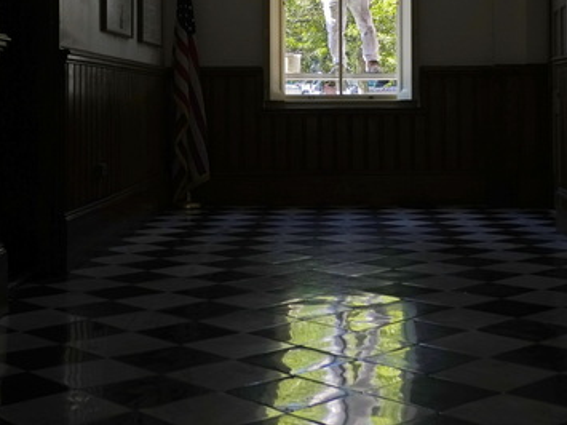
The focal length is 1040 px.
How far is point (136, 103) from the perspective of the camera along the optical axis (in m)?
7.49

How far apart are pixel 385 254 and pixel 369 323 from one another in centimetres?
194

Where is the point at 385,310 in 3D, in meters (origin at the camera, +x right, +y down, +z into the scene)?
(0.43, 0.41, 4.36)

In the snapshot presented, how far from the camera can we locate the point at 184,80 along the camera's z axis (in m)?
8.60

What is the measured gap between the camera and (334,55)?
30.3ft

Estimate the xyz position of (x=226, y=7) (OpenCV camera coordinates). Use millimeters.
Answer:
(-499, -1780, 8993)

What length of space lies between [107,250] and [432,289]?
2.29 meters

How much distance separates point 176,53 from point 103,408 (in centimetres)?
595

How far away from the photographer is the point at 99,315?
434 centimetres

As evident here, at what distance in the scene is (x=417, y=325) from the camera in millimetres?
4064

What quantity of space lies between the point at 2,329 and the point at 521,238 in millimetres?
3696

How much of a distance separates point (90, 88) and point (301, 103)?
3256 millimetres

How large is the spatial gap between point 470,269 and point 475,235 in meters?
1.47

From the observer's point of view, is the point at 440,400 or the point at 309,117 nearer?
the point at 440,400

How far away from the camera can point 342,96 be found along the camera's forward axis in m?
9.16

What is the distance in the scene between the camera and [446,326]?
159 inches

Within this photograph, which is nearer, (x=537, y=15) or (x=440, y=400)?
(x=440, y=400)

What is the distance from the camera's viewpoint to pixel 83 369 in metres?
3.44

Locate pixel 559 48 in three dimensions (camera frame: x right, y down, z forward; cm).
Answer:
(219, -130, 812)

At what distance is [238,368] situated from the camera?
343 centimetres
